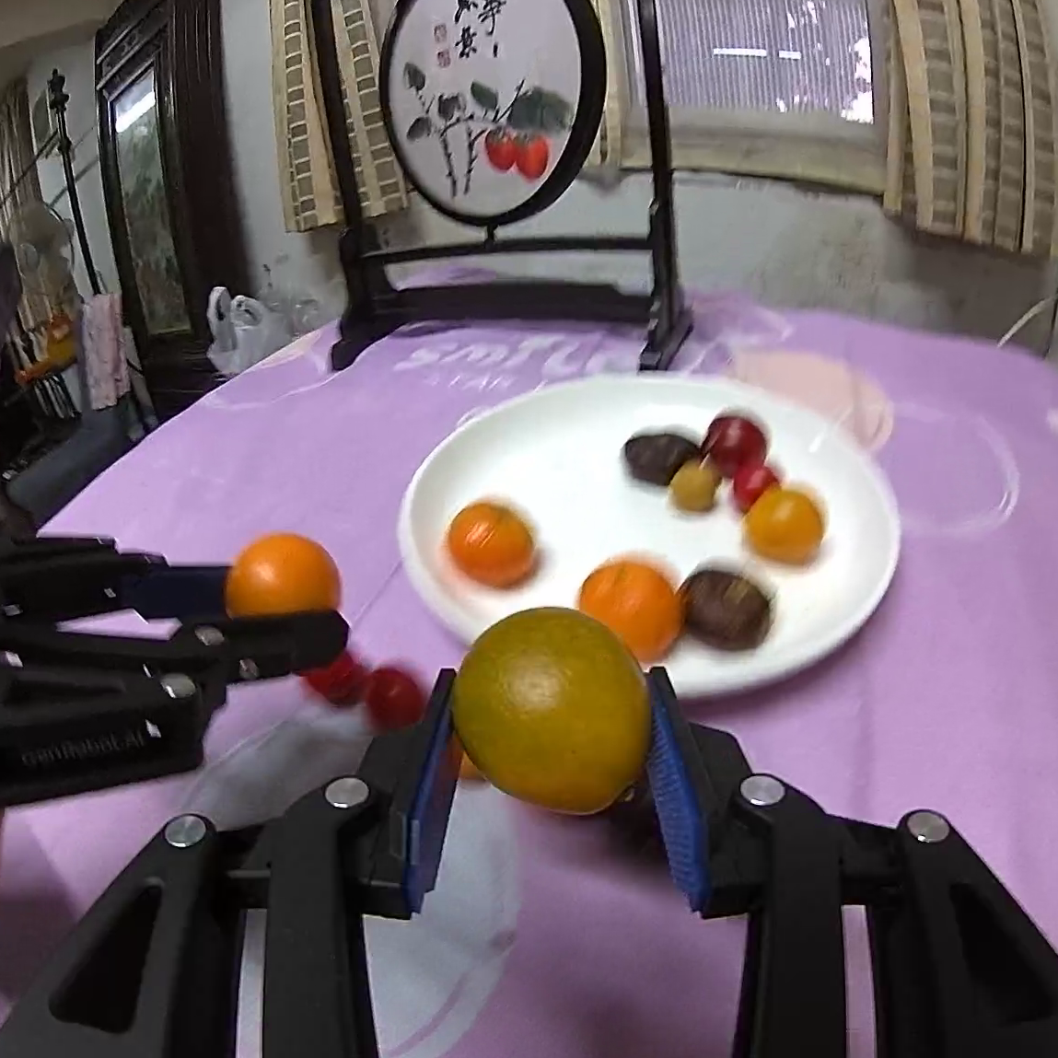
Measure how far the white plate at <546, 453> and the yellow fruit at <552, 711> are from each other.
My estimate is 28.1 cm.
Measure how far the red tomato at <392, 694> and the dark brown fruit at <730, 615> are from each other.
My estimate is 13.9 cm.
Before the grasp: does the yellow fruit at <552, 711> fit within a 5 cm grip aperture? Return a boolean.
true
